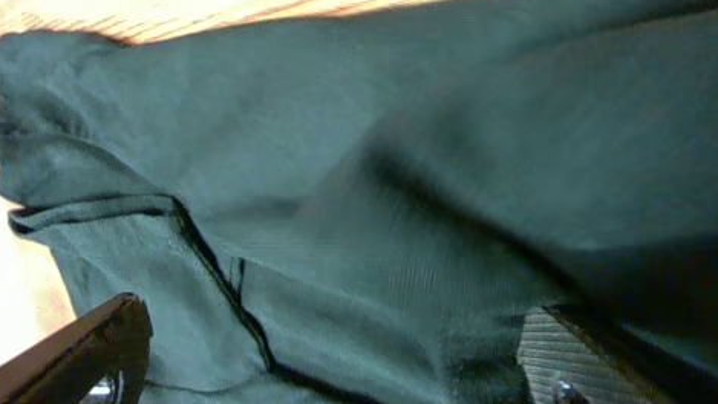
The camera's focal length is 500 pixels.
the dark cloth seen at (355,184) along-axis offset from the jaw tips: 5.5 cm
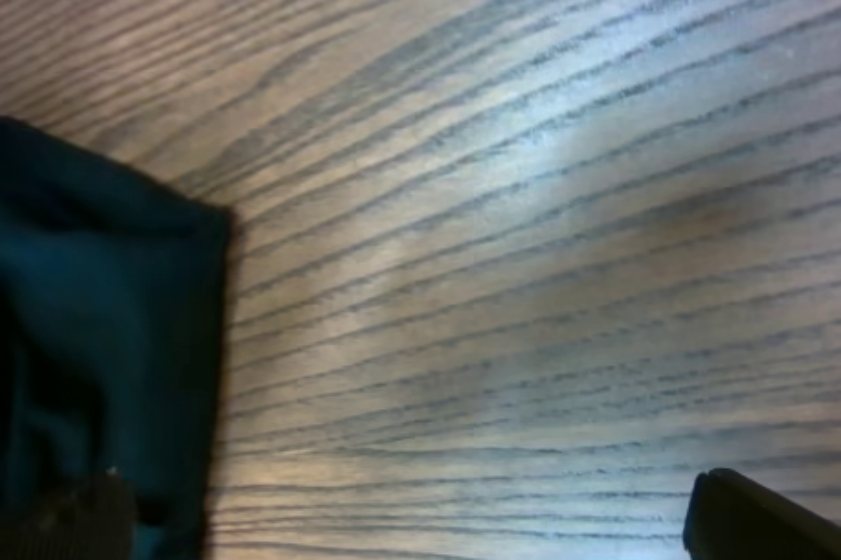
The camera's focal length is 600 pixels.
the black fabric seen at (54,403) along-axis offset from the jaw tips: 9.4 cm
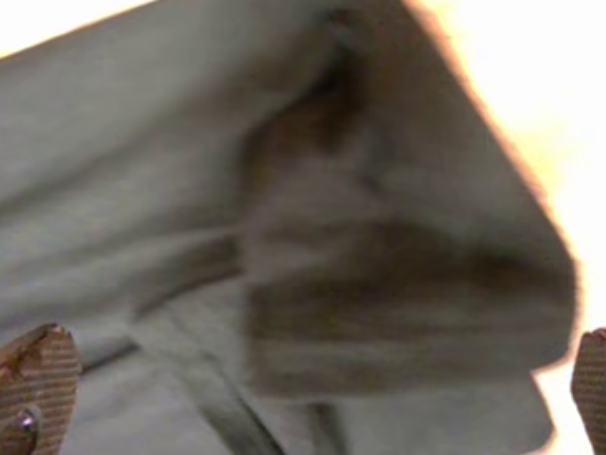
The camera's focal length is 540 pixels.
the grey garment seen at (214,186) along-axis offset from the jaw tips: 12.0 cm
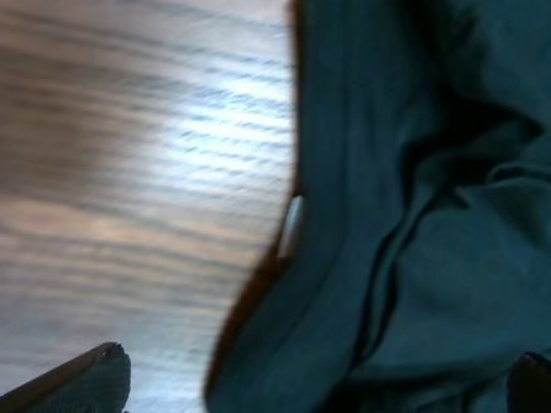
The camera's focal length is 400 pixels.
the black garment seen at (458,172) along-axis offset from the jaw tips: 10.1 cm
